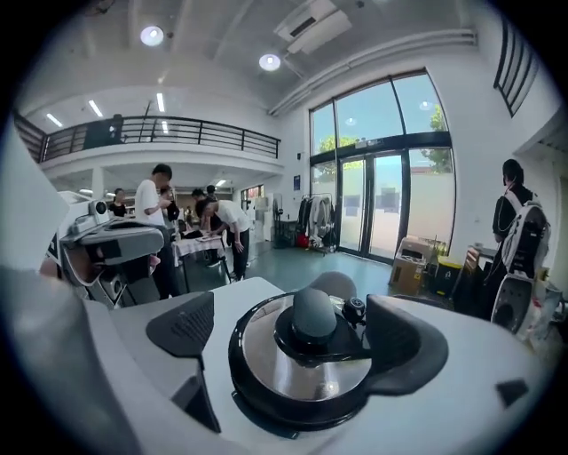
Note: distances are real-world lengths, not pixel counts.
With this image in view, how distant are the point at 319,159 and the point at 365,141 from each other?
154.4 cm

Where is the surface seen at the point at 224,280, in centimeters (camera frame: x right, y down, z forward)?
(-120.1, 94.4, 230.7)

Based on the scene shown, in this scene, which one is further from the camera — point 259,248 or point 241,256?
point 259,248

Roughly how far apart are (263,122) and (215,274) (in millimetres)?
5562

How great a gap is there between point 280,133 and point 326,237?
14.970 ft

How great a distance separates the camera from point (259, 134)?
4.32 meters

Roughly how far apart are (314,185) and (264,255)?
2860mm

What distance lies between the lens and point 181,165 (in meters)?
3.19

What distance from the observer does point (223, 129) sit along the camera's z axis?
3.56 meters

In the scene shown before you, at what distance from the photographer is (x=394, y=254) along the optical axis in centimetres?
277.4

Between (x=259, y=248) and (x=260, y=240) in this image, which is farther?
(x=260, y=240)

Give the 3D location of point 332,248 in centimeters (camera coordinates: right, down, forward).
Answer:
(134.3, 54.2, 390.0)

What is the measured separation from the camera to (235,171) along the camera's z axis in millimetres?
4496

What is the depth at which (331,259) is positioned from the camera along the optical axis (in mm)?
3448

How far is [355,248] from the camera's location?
3599 millimetres

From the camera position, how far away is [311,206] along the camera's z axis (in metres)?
3.87

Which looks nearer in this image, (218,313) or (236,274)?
(218,313)

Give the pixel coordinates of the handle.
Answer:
(313, 314)
